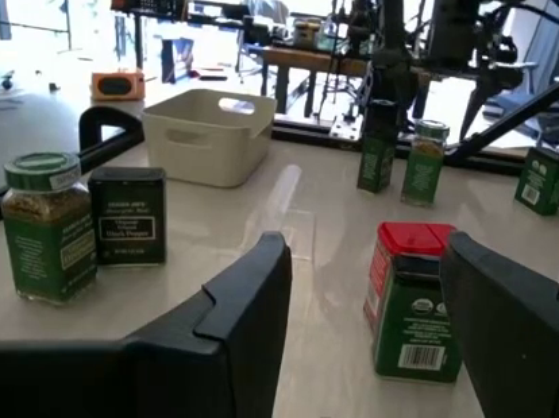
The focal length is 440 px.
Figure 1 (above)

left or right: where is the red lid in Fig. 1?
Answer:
Right.
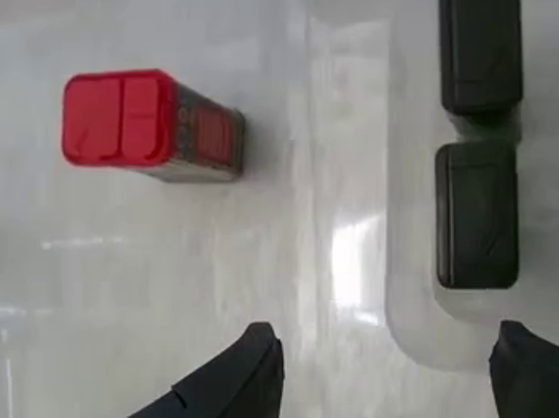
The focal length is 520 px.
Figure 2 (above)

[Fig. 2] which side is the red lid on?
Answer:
Left.
